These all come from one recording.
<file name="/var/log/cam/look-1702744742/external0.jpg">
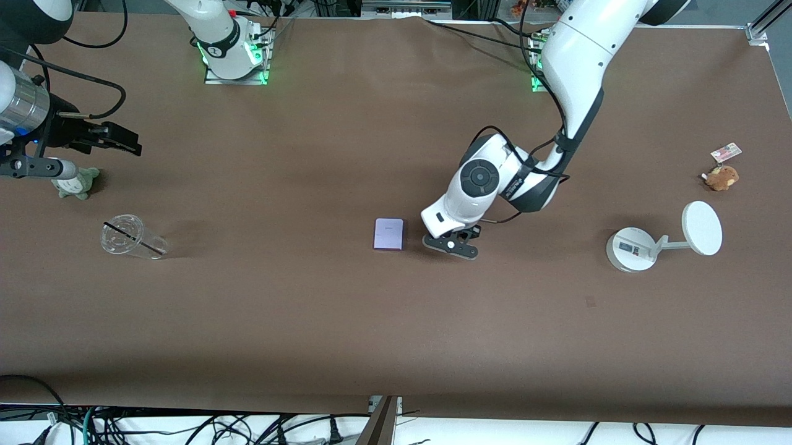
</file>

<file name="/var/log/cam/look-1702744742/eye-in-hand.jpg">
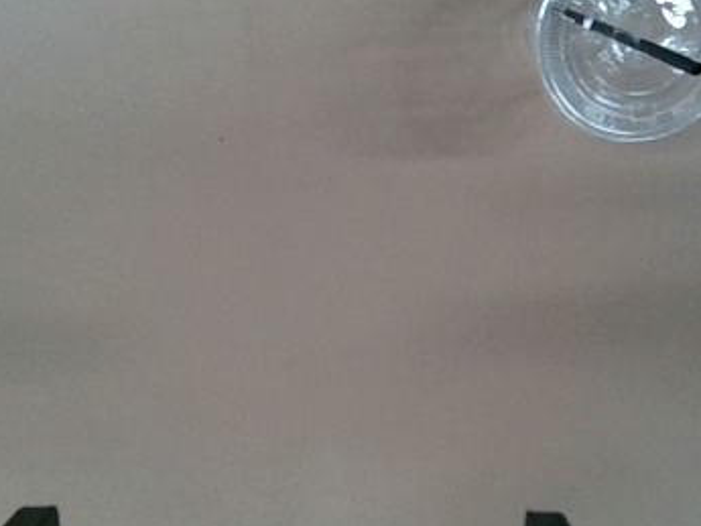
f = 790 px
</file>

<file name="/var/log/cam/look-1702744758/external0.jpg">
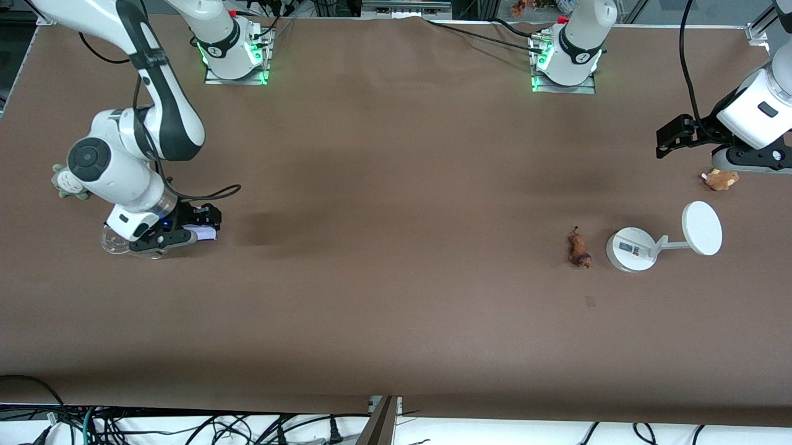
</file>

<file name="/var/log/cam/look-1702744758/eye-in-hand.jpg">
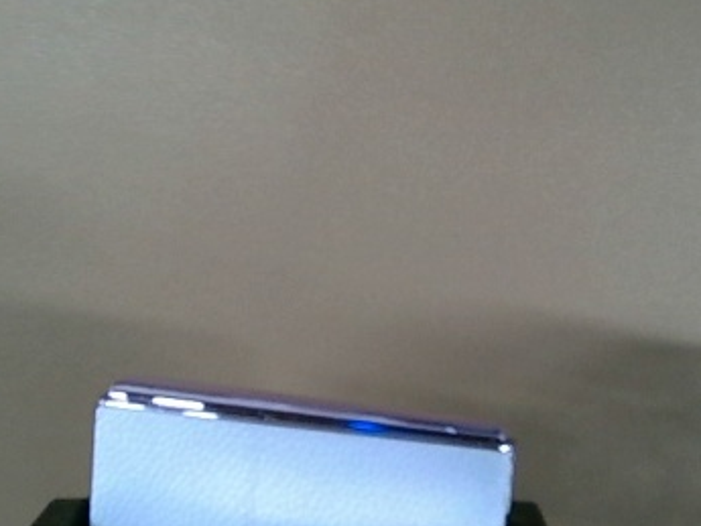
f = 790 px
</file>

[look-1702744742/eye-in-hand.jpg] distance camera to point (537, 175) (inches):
20.9
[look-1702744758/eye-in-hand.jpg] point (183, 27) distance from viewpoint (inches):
10.1
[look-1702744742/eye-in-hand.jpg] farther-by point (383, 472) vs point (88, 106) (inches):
3.4
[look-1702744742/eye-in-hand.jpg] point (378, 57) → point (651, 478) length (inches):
14.9
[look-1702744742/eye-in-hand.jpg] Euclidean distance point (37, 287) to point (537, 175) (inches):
14.2
